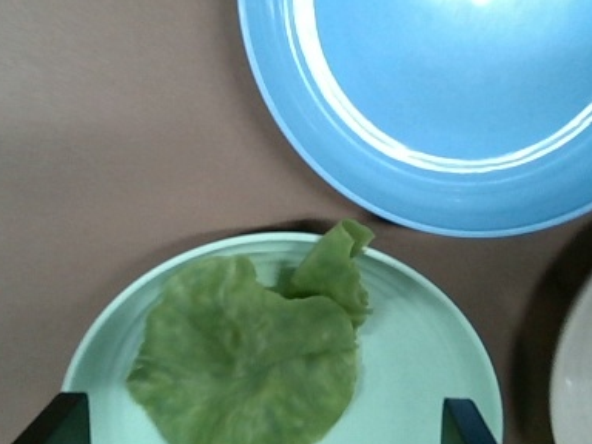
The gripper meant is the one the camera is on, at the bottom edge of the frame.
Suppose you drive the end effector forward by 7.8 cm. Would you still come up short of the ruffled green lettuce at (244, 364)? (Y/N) Y
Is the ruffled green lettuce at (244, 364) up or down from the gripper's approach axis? down
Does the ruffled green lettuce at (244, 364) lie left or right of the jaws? left
